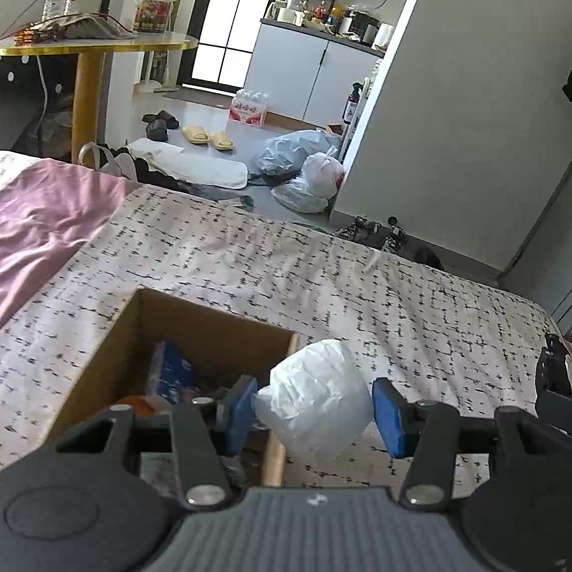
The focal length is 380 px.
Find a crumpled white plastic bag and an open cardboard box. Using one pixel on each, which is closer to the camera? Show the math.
Crumpled white plastic bag: at (314, 401), depth ~ 13.5 cm
Open cardboard box: at (200, 328), depth ~ 32.8 cm
Comparison: 13.5 < 32.8
Answer: crumpled white plastic bag
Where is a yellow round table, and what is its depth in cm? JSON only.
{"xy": [90, 46], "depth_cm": 50.7}
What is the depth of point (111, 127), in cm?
146.5
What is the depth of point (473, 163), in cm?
142.9
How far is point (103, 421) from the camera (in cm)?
8.3
